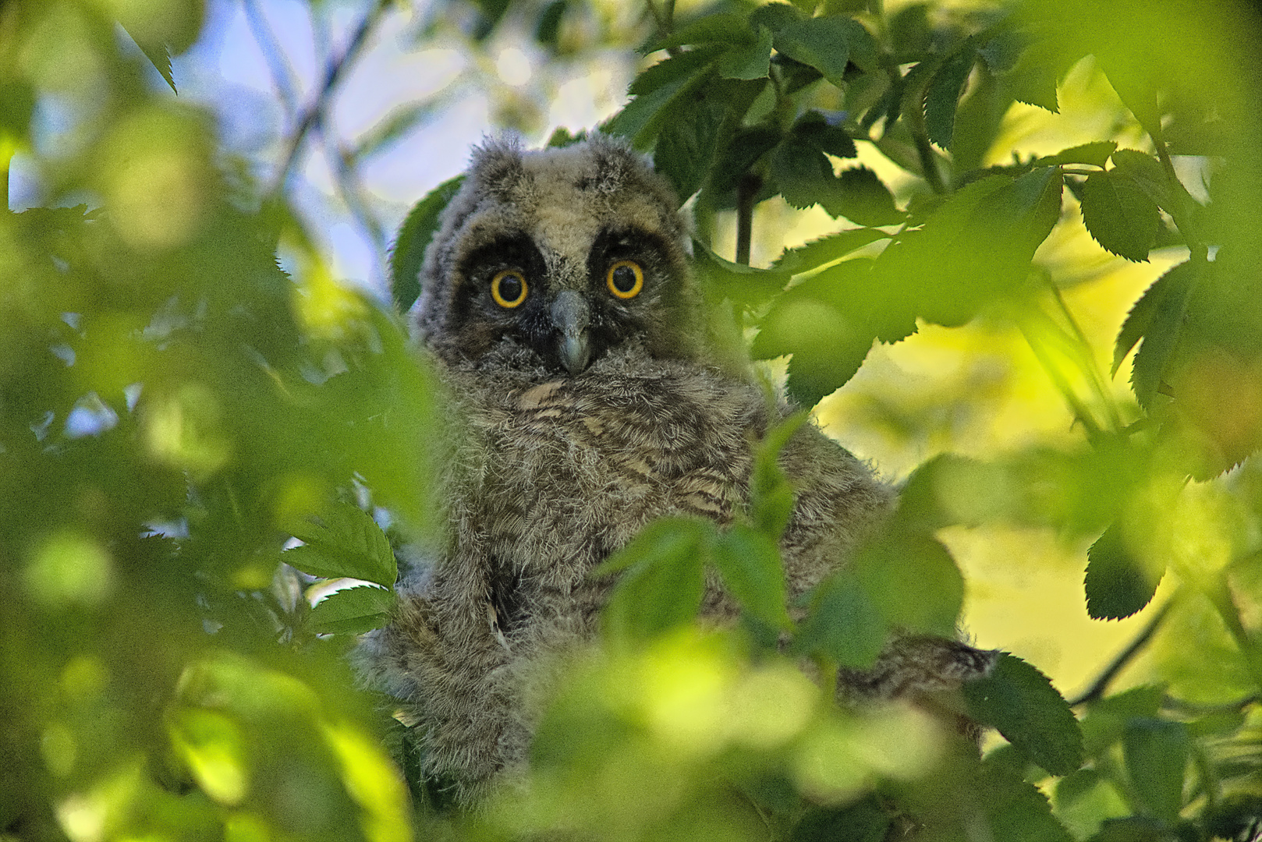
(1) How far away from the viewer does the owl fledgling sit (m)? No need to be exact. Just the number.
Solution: 0.48
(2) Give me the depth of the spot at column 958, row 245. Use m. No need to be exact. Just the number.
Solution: 0.37
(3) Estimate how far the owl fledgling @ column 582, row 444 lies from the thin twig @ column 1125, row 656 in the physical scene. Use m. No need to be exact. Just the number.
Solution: 0.20
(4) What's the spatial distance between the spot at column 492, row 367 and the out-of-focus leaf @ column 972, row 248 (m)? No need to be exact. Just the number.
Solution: 0.21
